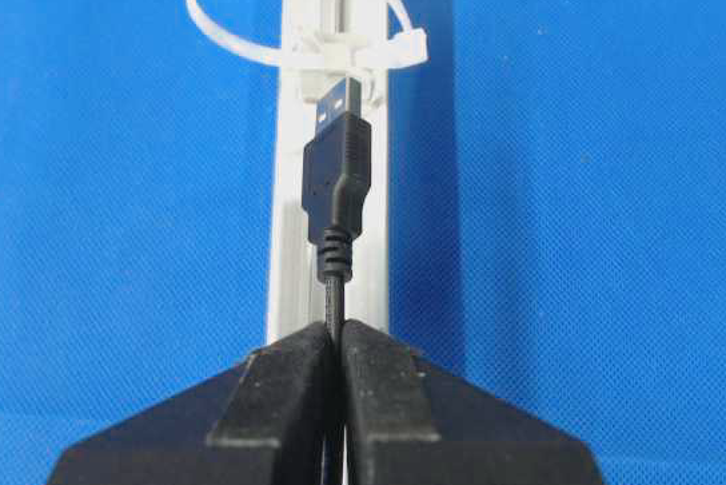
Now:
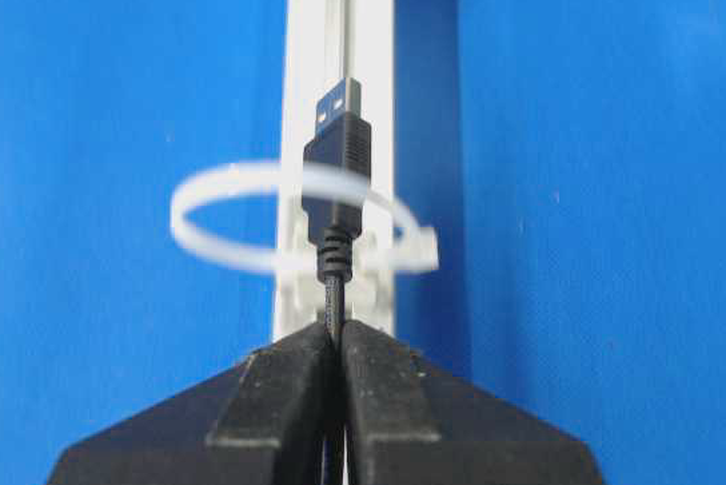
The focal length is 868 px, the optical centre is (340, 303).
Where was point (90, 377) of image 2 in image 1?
[111, 183]
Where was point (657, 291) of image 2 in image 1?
[628, 113]
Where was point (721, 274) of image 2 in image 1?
[687, 98]
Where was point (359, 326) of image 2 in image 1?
on the gripper
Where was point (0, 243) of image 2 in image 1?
[28, 69]
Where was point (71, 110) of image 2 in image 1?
out of view
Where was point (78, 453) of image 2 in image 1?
on the gripper
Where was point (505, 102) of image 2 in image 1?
out of view
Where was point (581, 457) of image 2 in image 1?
on the gripper
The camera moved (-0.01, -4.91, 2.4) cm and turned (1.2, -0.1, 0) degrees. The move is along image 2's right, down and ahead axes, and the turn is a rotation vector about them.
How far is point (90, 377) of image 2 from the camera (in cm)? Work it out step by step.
Match in image 1: (111, 183)
Lens distortion: small
With the camera's turn undone = (111, 183) rotated by (-1.2, 0.1, 0) degrees = (113, 202)
Parallax in y = 202 - 377 = -175 px
Pixels from centre = 202 - 303 = -101 px
Depth = (focal length * move down - pixels from centre * move ahead) / parallax = (868 * (-4.91) - (-101) * 2.4) / (-175) = (-4261.88 - (-242.4)) / (-175) = -4019.48 / (-175) = 23.0 cm
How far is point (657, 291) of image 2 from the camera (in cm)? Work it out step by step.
Match in image 1: (628, 113)
Lens distortion: small
With the camera's turn undone = (628, 113) rotated by (-1.2, 0.1, 0) degrees = (628, 132)
Parallax in y = 132 - 291 = -159 px
Pixels from centre = 132 - 303 = -171 px
Depth = (focal length * move down - pixels from centre * move ahead) / parallax = (868 * (-4.91) - (-171) * 2.4) / (-159) = (-4261.88 - (-410.4)) / (-159) = -3851.48 / (-159) = 24.2 cm
